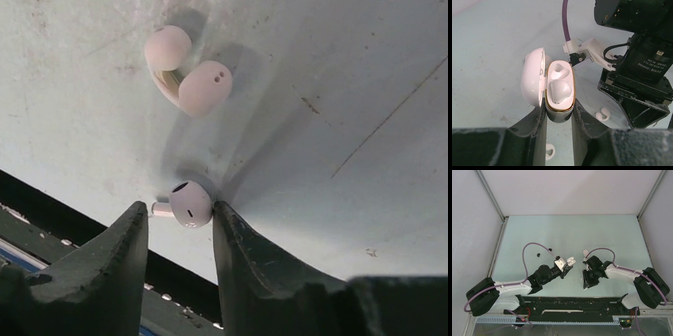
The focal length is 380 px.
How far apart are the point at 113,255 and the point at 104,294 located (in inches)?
0.76

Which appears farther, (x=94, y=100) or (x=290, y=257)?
(x=94, y=100)

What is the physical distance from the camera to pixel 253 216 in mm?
148

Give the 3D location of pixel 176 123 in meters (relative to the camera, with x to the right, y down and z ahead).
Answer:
(-0.017, -0.015, 0.130)

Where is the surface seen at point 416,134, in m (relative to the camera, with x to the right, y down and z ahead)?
(0.051, -0.009, 0.106)

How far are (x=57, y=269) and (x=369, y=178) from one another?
9.2 centimetres

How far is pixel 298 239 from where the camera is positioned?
5.84 inches

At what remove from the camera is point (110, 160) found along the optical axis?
0.154 meters

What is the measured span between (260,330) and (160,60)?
0.074 metres

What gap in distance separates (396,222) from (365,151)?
0.099 ft

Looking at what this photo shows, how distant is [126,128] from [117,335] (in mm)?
78

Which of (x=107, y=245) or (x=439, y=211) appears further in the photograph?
(x=439, y=211)

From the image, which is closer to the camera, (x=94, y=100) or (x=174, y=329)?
(x=94, y=100)

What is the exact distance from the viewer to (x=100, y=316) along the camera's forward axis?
67 mm

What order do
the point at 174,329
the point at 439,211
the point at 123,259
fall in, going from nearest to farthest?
the point at 123,259 < the point at 439,211 < the point at 174,329

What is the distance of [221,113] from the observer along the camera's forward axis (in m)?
0.121

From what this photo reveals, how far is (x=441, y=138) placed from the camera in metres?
0.105

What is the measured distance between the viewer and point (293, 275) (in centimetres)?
7.8

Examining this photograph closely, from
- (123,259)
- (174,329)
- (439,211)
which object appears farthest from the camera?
(174,329)

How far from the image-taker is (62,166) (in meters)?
0.168

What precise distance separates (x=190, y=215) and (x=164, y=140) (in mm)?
30

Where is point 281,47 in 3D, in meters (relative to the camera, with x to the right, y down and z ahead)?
(0.015, -0.032, 0.101)

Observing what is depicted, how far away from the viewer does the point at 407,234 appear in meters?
0.129
